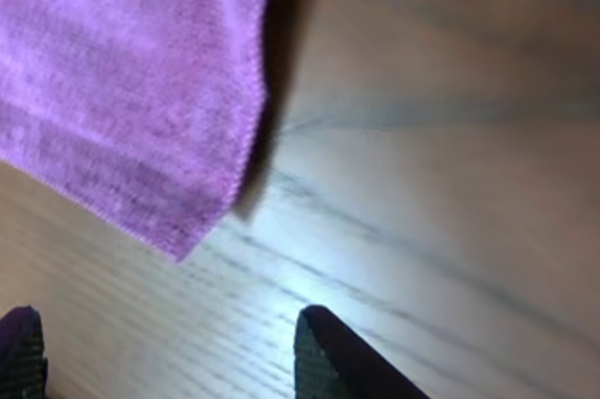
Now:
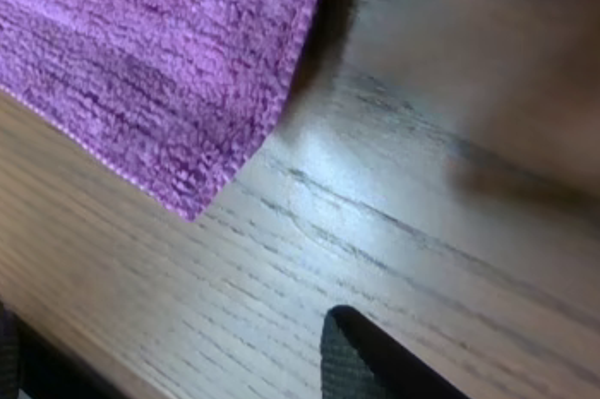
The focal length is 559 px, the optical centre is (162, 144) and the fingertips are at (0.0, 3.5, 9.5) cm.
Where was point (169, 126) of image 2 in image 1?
[166, 204]
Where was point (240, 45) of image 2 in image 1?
[210, 155]
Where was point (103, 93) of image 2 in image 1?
[122, 185]
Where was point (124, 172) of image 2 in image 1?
[135, 234]
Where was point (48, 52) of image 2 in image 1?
[84, 160]
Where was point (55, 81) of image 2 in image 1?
[88, 178]
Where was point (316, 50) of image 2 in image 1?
[256, 160]
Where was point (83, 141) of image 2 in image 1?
[106, 217]
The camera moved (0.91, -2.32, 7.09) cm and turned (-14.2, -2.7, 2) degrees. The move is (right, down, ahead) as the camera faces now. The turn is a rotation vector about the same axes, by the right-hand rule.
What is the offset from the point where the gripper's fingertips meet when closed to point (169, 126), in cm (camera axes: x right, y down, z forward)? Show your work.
Match in image 1: (166, 204)
Lens distortion: small
With the camera's turn undone = (166, 204) rotated by (14.2, 2.7, -2) degrees = (192, 64)
Shift in y = 64 − 126 = -62 px
Pixels from centre = 64 − 144 = -80 px
Depth = (focal length × move down − pixels from centre × move ahead) ÷ shift = (559 × (-2.32) − (-80) × 7.09) ÷ (-62) = (-1296.88 − (-567.2)) ÷ (-62) = -729.68 ÷ (-62) = 11.8 cm
Right of the camera = (x − centre x) × depth ÷ focal length = (169 − 162) × 11.8 ÷ 559 = 0.1 cm
Down from the camera = (y − centre y) × depth ÷ focal length = (126 − 144) × 11.8 ÷ 559 = -0.4 cm
From the fingertips = (right, down, depth) − fingertips = (0.1, -0.4, 11.8) − (0.0, 3.5, 9.5) = (0.1, -3.9, 2.3) cm
Between the fingers? no
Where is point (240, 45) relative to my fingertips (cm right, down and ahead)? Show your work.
Match in image 1: (210, 155)
Lens distortion: small
With the camera's turn undone = (210, 155) rotated by (14.2, 2.7, -2) degrees = (236, 12)
Shift in y = 12 − 45 = -33 px
Pixels from centre = 12 − 144 = -132 px
Depth = (focal length × move down − pixels from centre × move ahead) ÷ shift = (559 × (-2.32) − (-132) × 7.09) ÷ (-33) = (-1296.88 − (-935.88)) ÷ (-33) = -361 ÷ (-33) = 10.9 cm
Right of the camera = (x − centre x) × depth ÷ focal length = (240 − 162) × 10.9 ÷ 559 = 1.5 cm
Down from the camera = (y − centre y) × depth ÷ focal length = (45 − 144) × 10.9 ÷ 559 = -1.9 cm
From the fingertips = (right, down, depth) − fingertips = (1.5, -1.9, 10.9) − (0.0, 3.5, 9.5) = (1.5, -5.4, 1.4) cm
Between the fingers? no
